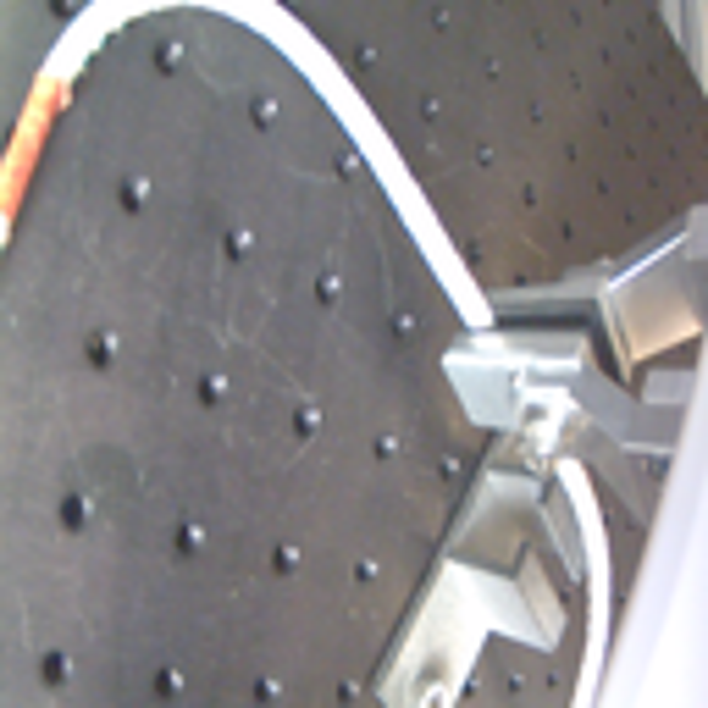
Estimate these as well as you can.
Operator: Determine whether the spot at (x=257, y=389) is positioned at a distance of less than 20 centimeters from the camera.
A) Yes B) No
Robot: A
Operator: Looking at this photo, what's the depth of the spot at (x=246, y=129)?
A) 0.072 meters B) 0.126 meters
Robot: B
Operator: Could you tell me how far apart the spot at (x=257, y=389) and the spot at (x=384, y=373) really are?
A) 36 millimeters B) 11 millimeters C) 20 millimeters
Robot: A
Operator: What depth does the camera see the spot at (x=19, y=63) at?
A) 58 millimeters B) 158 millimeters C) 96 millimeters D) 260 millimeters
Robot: C
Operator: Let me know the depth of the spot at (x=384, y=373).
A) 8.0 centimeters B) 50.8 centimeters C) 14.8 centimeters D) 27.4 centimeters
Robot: C
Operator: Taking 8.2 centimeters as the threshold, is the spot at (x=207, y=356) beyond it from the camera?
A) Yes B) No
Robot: A
